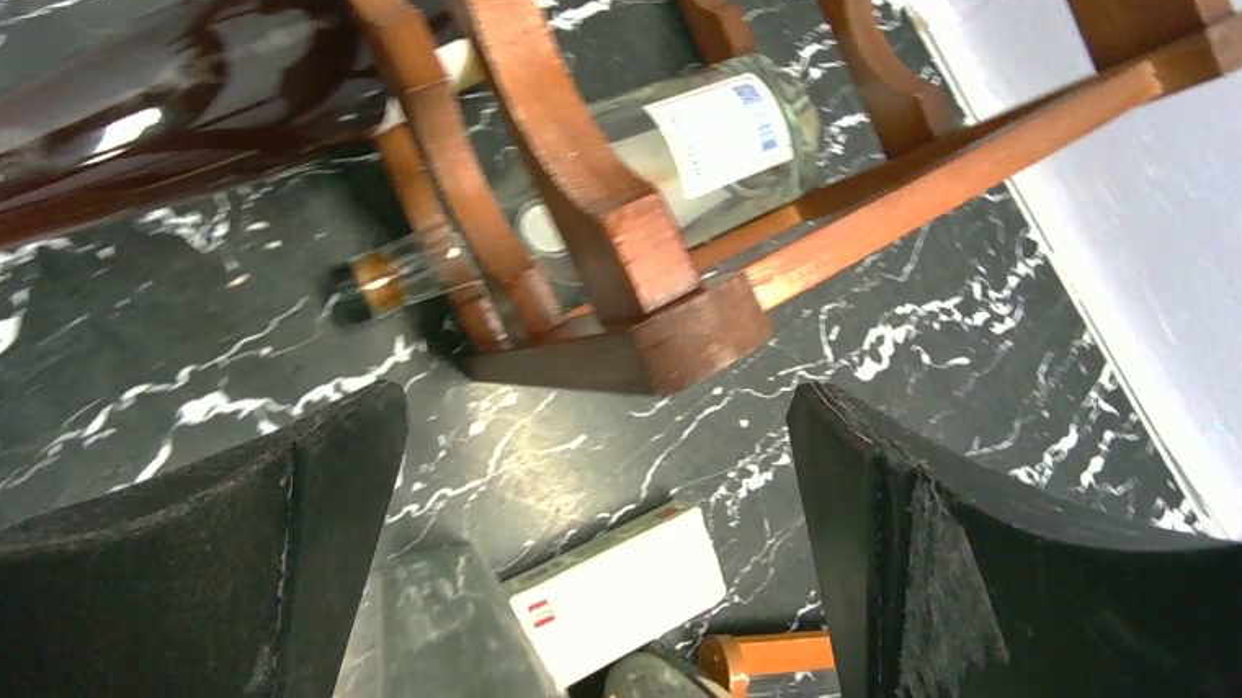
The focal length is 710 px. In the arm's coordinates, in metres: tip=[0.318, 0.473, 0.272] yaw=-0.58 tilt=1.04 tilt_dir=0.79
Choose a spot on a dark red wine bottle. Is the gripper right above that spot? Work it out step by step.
Dark red wine bottle: at (205, 100)
Going straight down, the gripper lands at: (468, 406)
Offset right in the picture ≈ -0.103 m
Offset up in the picture ≈ 0.100 m
Picture right, in the arm's axes = (cos(yaw), sin(yaw)) = (cos(-0.58), sin(-0.58)) = (0.836, -0.548)
Picture up, in the arm's axes = (-sin(yaw), cos(yaw)) = (0.548, 0.836)
Move = offset right * picture right + offset up * picture up = -0.103 * (0.836, -0.548) + 0.100 * (0.548, 0.836) = (-0.031, 0.140) m
Target = tip + move = (0.318, 0.473) + (-0.031, 0.140) = (0.287, 0.613) m
Distance to move = sqrt((-0.031)^2 + 0.140^2) = 0.143 m
Lined up (within 0.02 m)? 0.143 >= 0.02, so no
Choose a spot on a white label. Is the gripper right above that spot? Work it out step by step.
White label: at (719, 121)
Going straight down, the gripper lands at: (468, 406)
Offset right in the picture ≈ 0.111 m
Offset up in the picture ≈ 0.139 m
Picture right, in the arm's axes = (cos(yaw), sin(yaw)) = (cos(-0.58), sin(-0.58)) = (0.836, -0.548)
Picture up, in the arm's axes = (-sin(yaw), cos(yaw)) = (0.548, 0.836)
Move = offset right * picture right + offset up * picture up = 0.111 * (0.836, -0.548) + 0.139 * (0.548, 0.836) = (0.169, 0.055) m
Target = tip + move = (0.318, 0.473) + (0.169, 0.055) = (0.487, 0.528) m
Distance to move = sqrt(0.169^2 + 0.055^2) = 0.178 m
Lined up (within 0.02 m)? 0.178 >= 0.02, so no
